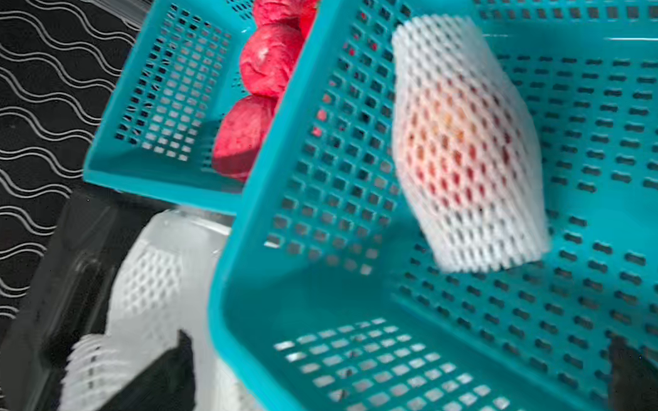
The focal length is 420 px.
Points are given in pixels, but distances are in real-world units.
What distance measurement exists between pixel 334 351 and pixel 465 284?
0.08 metres

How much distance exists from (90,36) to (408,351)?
709 mm

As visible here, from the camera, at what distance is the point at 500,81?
200 mm

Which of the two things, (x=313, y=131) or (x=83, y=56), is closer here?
(x=313, y=131)

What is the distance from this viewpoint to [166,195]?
33.8 centimetres

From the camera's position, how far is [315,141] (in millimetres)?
252

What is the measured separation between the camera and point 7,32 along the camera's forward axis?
0.65m

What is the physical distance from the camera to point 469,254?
20.9 centimetres

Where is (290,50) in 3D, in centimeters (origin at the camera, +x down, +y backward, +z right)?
(-12.6, -36.1, -3.2)

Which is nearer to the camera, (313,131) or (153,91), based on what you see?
(313,131)

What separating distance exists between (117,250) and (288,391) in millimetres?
397

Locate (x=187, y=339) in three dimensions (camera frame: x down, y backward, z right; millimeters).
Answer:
(83, -332, -93)

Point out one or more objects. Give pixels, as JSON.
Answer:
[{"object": "white foam net", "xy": [468, 145]}]

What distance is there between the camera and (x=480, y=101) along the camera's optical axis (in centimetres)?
19.1

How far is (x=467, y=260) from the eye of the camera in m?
0.21

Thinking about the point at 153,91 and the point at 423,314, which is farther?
the point at 153,91

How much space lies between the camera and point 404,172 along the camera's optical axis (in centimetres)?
22.2

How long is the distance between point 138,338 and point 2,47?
20.90 inches
